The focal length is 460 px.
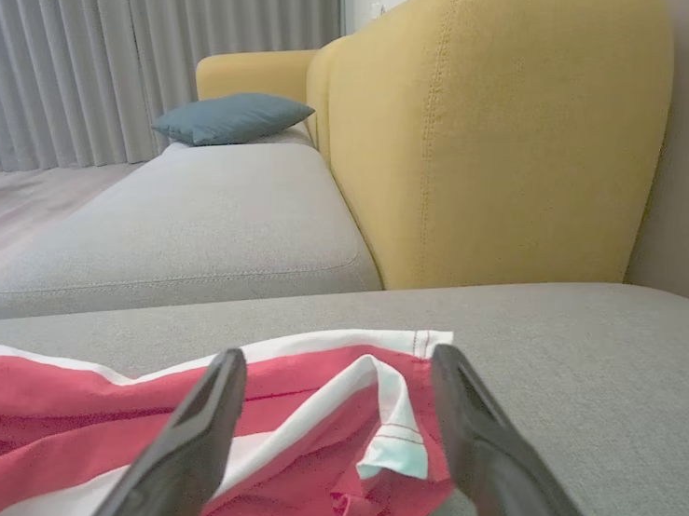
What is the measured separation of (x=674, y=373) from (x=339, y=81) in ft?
3.601

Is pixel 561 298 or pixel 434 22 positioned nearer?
pixel 561 298

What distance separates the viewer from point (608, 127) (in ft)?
1.750

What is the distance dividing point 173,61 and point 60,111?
924 mm

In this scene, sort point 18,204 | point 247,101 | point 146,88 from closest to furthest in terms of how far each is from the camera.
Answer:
point 247,101 < point 18,204 < point 146,88

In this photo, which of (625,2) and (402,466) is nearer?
(402,466)

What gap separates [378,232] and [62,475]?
0.574 meters

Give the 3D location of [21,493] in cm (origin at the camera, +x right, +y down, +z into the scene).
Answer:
(-13.7, 9.9, 17.6)

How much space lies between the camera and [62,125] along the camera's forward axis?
3497 mm

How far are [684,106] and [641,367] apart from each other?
386 mm

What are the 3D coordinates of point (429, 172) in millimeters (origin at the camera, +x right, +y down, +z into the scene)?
(97, -97, 552)

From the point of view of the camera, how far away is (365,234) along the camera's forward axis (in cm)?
80.6

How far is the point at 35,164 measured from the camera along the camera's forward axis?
3.559 metres

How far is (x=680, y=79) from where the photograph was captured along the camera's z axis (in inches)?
22.03

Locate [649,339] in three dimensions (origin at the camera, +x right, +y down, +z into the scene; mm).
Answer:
(240, 64, 359)

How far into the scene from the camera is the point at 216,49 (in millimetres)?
3495

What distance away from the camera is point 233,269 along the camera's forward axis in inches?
24.31

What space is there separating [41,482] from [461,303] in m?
0.349

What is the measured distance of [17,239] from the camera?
1.889 metres

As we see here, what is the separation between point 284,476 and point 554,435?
0.521ft

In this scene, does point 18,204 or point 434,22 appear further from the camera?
point 18,204

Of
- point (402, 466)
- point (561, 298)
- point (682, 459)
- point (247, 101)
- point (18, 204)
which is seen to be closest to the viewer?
point (402, 466)

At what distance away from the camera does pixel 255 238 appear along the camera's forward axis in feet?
2.201
